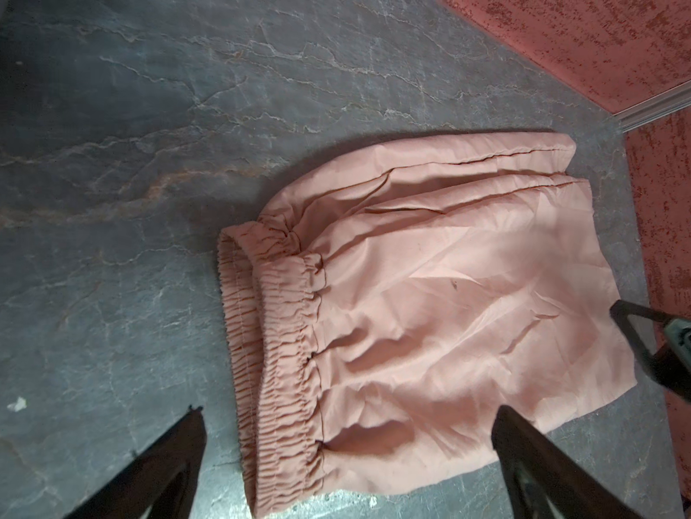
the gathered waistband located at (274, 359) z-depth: 166 mm
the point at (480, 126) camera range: 371 mm
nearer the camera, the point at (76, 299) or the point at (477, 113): The point at (76, 299)
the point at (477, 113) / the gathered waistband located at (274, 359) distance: 373 mm
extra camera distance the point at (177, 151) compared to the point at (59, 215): 33 mm
